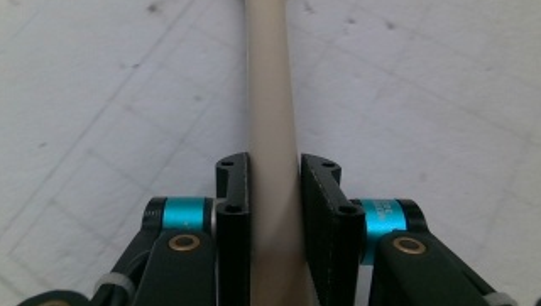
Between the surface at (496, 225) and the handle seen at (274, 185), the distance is 7.0 cm.
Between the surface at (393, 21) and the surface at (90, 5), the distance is 11.6 cm.
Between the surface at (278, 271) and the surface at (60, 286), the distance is 6.5 cm.
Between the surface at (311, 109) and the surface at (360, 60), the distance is 2.7 cm.
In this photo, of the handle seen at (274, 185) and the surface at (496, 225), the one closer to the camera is the handle seen at (274, 185).
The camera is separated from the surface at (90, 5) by 13.9 cm.
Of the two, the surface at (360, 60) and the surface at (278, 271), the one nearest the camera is the surface at (278, 271).
